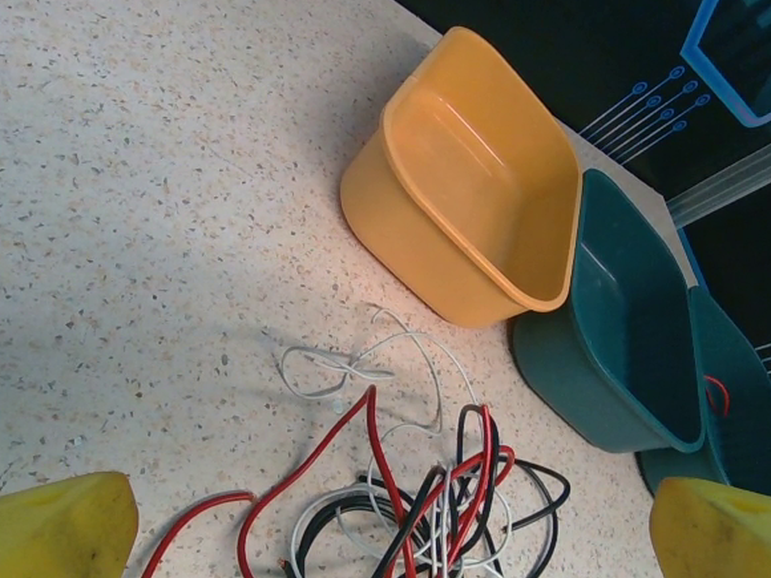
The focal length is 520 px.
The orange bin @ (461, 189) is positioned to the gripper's right.
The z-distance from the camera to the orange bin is 43 cm.
